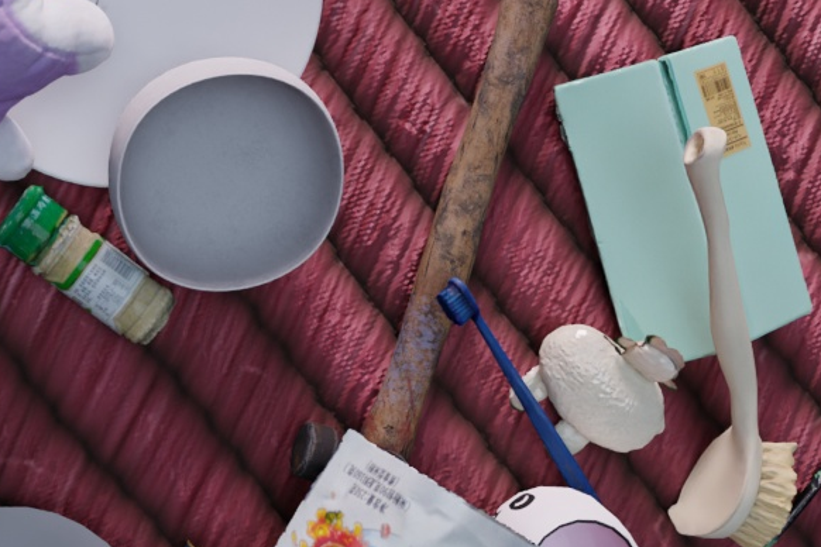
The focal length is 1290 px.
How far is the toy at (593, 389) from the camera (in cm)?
78.0
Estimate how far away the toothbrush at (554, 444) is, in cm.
77.1
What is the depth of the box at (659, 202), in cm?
80.4
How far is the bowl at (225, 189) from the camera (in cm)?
73.9
